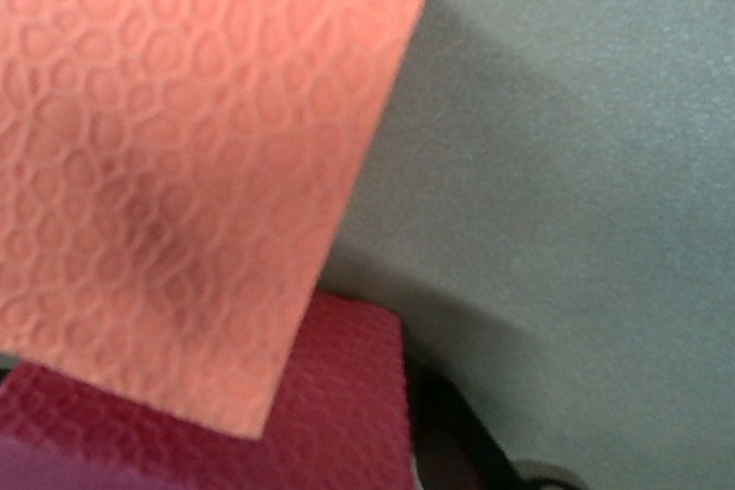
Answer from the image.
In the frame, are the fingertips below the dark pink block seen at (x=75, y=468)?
no
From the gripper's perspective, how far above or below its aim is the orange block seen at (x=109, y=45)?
up by 81 millimetres
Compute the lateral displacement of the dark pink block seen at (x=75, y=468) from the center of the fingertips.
left by 14 millimetres
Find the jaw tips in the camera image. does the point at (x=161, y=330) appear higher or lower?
higher
